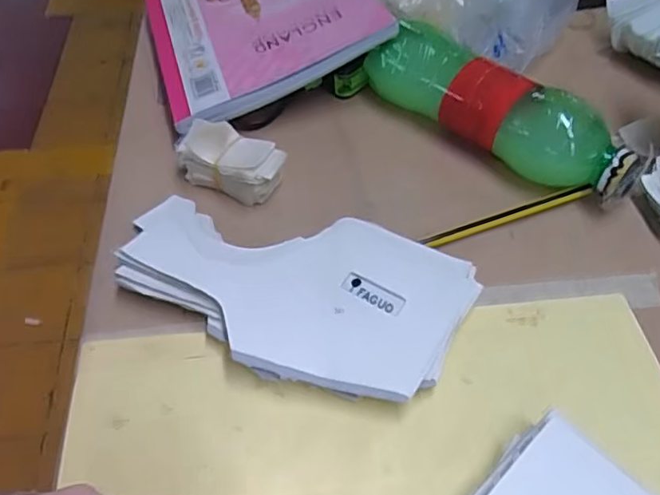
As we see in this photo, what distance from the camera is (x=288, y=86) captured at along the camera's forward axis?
406 millimetres

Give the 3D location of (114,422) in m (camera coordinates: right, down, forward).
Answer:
(-0.112, 0.091, 0.298)

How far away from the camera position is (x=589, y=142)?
0.36m

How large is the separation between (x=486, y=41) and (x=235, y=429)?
0.34 m

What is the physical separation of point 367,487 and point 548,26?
36.8 centimetres

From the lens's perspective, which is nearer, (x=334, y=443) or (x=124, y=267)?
(x=334, y=443)

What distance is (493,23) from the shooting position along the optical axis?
1.434 feet

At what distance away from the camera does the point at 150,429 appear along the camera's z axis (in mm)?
296

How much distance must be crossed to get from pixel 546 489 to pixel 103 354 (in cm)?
23.8

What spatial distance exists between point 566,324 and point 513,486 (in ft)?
0.37

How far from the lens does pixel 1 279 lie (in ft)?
4.13

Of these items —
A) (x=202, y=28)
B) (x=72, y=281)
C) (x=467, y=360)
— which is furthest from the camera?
(x=72, y=281)

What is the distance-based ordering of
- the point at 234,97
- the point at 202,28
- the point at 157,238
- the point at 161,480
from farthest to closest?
the point at 202,28 → the point at 234,97 → the point at 157,238 → the point at 161,480

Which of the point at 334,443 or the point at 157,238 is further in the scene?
the point at 157,238

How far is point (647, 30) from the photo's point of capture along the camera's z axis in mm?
439

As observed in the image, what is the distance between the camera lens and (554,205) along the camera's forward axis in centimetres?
37.9

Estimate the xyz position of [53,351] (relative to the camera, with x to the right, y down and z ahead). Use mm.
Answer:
(-537, 202, 1119)

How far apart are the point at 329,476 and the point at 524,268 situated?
0.571ft

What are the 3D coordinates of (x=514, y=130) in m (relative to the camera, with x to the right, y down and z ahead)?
(0.120, -0.076, 0.374)

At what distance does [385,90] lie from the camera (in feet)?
1.42

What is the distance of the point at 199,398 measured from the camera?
0.31 meters

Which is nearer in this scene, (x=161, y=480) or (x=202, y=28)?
(x=161, y=480)
